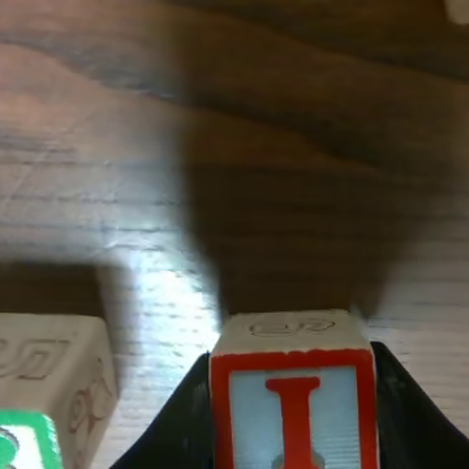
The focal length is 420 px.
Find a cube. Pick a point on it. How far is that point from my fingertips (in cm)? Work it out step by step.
Where the fingertips would meet: pixel (280, 387), depth ≈ 9.5 cm
Cube: pixel (292, 360), depth ≈ 7.7 cm
Ahead = object depth − fingertip depth = 7.7 − 9.5 = -1.8 cm
Right of the fingertips ≈ 0.2 cm
Down from the fingertips ≈ -1.1 cm
Straight-line distance = √(ahead² + right² + down²) = √((-1.8)² + 0.2² + (-1.1)²) = 2.1 cm
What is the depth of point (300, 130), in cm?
8.8
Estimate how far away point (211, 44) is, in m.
0.081
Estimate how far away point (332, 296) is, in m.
0.103
